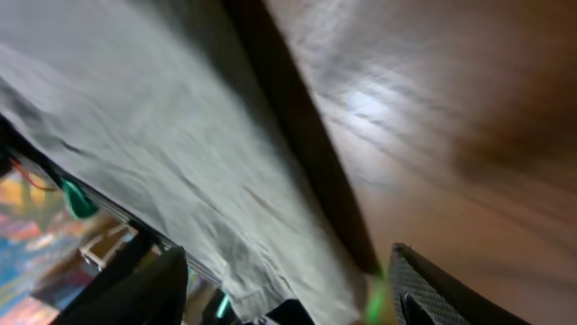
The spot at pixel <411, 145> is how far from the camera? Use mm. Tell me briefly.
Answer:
From the lens, the spot at pixel <411, 145> is about 103mm away.
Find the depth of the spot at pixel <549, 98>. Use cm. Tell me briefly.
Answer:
Measured from the camera, the spot at pixel <549, 98> is 7.3cm away.
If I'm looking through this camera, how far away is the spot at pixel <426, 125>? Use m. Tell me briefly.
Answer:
In this image, the depth of the spot at pixel <426, 125> is roughly 0.094m.
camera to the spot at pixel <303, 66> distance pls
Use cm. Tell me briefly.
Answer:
Seen from the camera, the spot at pixel <303, 66> lies at a depth of 10.3cm.
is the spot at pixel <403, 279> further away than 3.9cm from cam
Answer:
yes
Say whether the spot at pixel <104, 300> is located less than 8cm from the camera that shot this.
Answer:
yes
